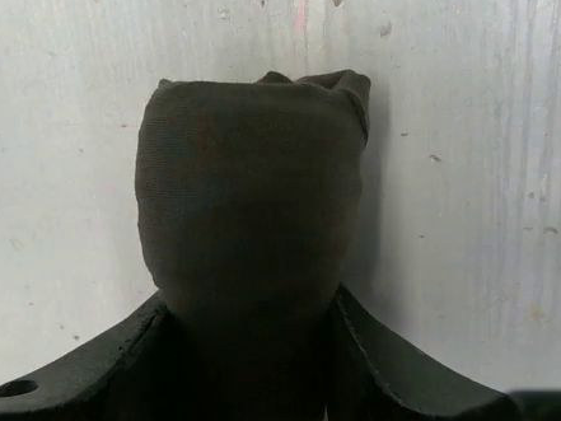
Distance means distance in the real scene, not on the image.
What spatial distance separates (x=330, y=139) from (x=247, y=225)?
2.4 centimetres

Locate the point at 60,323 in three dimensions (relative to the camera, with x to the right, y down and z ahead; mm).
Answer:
(-79, 41, 178)

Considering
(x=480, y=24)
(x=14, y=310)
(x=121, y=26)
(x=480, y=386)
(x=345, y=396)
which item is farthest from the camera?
(x=14, y=310)

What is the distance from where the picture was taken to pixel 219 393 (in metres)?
0.108

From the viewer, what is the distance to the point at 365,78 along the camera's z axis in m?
0.128

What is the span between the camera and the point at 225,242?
0.324 ft

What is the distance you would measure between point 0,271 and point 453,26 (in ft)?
0.554

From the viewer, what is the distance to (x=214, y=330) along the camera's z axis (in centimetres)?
10.4

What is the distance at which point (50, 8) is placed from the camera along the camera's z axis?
14.7cm

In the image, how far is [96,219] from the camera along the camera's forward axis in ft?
0.535

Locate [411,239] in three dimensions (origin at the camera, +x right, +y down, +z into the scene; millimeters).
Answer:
(37, 8, 141)

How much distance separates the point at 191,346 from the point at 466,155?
0.085 m

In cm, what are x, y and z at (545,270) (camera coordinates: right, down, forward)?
(7.3, 1.6, 13.5)

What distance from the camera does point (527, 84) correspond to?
123mm

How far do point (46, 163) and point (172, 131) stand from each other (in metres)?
0.087

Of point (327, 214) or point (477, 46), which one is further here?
point (477, 46)

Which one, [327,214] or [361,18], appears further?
[361,18]

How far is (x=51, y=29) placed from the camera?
14.9cm

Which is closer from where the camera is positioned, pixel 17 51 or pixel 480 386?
pixel 480 386

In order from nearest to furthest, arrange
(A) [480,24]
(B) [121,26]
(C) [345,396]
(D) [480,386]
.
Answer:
(D) [480,386]
(C) [345,396]
(A) [480,24]
(B) [121,26]

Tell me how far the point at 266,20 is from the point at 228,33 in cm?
1.1

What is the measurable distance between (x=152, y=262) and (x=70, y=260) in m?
0.079

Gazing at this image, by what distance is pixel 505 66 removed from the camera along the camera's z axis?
12.3cm
